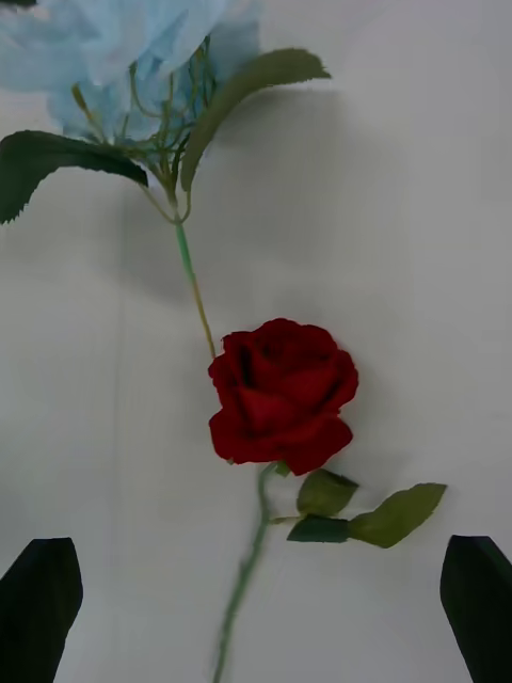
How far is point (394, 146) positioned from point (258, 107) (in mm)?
90

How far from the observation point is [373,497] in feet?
0.940

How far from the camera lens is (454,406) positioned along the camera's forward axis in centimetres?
26.4

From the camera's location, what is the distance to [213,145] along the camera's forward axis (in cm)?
27.9

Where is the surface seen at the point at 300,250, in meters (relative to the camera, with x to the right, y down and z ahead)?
(0.033, -0.061, 0.275)

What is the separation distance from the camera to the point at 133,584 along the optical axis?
1.166 ft

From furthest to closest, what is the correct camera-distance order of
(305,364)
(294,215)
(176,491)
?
1. (176,491)
2. (294,215)
3. (305,364)

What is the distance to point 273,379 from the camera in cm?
22.3

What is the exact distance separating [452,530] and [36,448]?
332 millimetres

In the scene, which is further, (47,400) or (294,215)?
(47,400)

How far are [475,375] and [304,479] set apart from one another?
133mm

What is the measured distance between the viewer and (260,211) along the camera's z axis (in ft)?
0.911

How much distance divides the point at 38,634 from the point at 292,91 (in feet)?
0.945

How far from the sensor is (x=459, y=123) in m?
0.239

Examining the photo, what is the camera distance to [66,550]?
0.308ft

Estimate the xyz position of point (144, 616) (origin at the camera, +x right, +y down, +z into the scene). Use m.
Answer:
(-0.091, 0.236, 0.358)

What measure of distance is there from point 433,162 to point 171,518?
0.313m

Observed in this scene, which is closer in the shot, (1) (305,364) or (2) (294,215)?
(1) (305,364)

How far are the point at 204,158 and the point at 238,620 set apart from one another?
0.351 m

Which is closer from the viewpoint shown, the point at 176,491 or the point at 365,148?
the point at 365,148

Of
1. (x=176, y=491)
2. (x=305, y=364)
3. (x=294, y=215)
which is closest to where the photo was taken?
(x=305, y=364)

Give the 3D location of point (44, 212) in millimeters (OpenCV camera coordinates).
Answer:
(-160, -101, 322)

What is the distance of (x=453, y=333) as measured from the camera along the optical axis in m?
0.257
